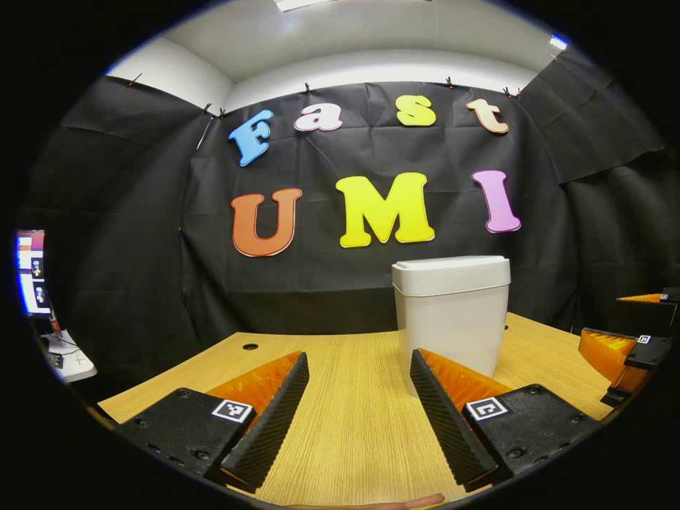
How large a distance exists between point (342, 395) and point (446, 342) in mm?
219

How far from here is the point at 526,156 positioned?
62.4 centimetres

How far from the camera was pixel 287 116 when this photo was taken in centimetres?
84.9

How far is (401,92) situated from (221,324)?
1.428 m

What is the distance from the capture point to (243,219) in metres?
0.785

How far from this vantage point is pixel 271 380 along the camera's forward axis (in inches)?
4.03

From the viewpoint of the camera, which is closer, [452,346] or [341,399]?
[452,346]

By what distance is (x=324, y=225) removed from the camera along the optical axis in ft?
2.537

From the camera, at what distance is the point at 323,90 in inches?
33.79

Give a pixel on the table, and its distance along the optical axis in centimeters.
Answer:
[351,425], 24.6 centimeters

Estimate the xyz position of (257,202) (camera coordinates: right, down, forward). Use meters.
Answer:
(-0.313, -0.221, 0.795)

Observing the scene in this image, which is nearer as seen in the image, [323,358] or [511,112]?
[323,358]

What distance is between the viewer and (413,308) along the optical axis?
0.986 feet

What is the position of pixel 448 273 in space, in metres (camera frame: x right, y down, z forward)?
(0.147, 0.028, 0.281)

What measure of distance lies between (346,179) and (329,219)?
18.6cm

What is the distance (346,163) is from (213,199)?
1.839 ft

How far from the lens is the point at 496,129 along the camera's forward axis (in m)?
0.688
